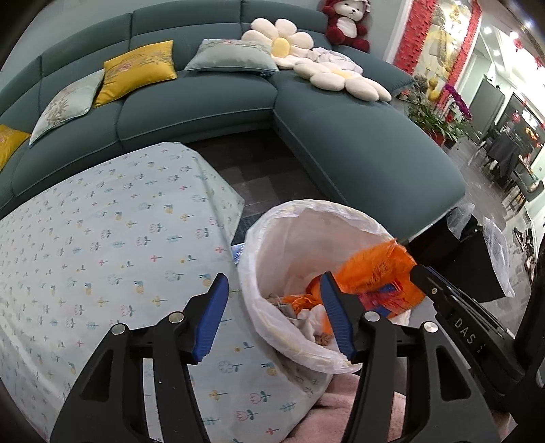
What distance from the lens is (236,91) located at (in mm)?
745

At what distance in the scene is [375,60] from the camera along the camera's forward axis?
103.6 cm

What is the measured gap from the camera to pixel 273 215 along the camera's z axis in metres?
0.284

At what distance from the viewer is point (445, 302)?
93 mm

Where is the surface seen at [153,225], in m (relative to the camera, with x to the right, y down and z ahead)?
(-0.186, 0.005, 0.288)

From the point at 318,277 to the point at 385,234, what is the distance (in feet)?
0.616

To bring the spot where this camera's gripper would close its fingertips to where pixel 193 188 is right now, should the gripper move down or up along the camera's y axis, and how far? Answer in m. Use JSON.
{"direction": "up", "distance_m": 0.092}

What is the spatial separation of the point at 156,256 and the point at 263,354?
7.58 inches

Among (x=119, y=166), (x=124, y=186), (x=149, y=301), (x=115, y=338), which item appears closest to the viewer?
(x=115, y=338)

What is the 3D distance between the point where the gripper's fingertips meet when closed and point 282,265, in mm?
298

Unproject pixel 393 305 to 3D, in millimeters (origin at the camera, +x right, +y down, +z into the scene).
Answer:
(123, 86, 177)

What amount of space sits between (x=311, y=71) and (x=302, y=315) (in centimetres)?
99.3

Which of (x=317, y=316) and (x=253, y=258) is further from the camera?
(x=317, y=316)

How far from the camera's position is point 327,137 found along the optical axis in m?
0.616

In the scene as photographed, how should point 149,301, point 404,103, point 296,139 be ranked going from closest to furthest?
point 149,301 < point 296,139 < point 404,103

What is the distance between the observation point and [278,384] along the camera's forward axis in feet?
0.622

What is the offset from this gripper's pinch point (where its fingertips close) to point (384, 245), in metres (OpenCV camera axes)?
(0.113, -0.010, 0.061)

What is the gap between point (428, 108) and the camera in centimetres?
118.8

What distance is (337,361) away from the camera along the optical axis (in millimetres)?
187

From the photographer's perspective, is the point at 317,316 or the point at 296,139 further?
the point at 296,139

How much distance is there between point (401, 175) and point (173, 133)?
0.831m

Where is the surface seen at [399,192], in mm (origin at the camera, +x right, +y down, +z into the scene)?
(347, -81, 500)

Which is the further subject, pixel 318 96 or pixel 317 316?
pixel 318 96

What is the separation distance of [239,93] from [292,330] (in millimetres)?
863

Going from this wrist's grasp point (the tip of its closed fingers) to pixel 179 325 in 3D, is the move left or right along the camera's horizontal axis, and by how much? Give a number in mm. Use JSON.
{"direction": "left", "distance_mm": 37}

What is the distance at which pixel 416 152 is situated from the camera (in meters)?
0.623

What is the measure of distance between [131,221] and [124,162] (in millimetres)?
177
